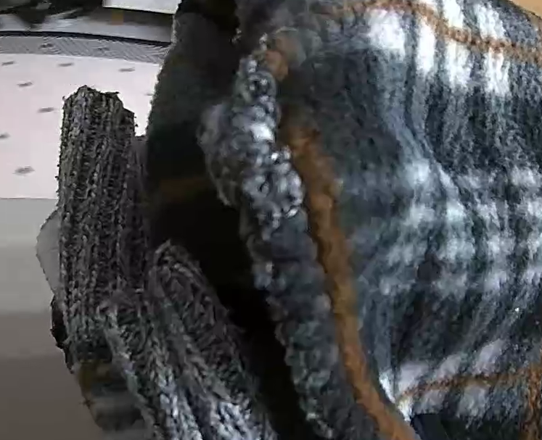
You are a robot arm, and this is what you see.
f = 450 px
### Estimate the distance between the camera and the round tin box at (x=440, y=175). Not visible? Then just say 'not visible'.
not visible

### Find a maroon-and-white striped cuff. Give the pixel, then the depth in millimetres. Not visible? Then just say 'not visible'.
not visible

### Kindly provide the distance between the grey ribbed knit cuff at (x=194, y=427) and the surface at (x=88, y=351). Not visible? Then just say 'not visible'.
27 mm

